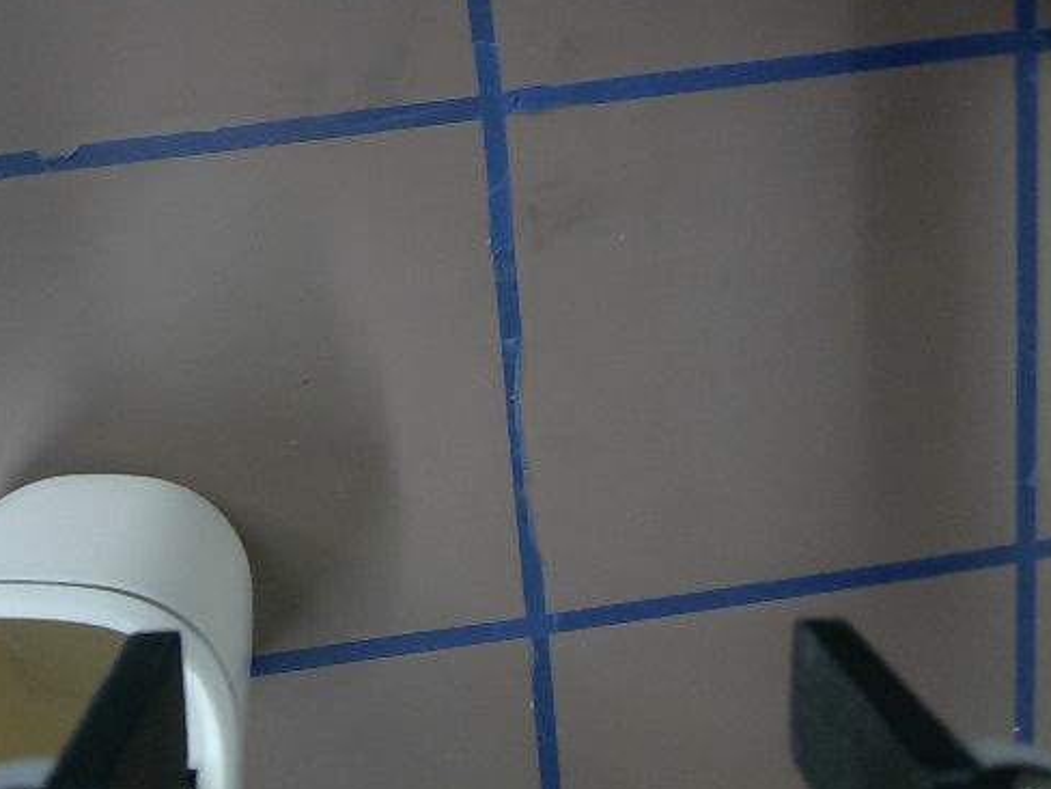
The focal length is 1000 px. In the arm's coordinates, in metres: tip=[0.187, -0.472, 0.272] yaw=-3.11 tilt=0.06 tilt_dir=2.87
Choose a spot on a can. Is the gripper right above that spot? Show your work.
Can: at (69, 576)
Going straight down, the gripper lands at: (401, 347)
Error right in the picture ~ -0.111 m
Error up in the picture ~ -0.048 m
Picture right, in the arm's axes = (cos(yaw), sin(yaw)) = (cos(-3.11), sin(-3.11)) = (-1.000, -0.032)
Picture up, in the arm's axes = (-sin(yaw), cos(yaw)) = (0.032, -1.000)
Move = error right * picture right + error up * picture up = -0.111 * (-1.000, -0.032) + (-0.048) * (0.032, -1.000) = (0.109, 0.052) m
Goal = tip + move = (0.187, -0.472) + (0.109, 0.052) = (0.296, -0.420) m
Length of the move = sqrt(0.109**2 + 0.052**2) = 0.121 m
Lined up (within 0.02 m)? 0.121 >= 0.02, so no
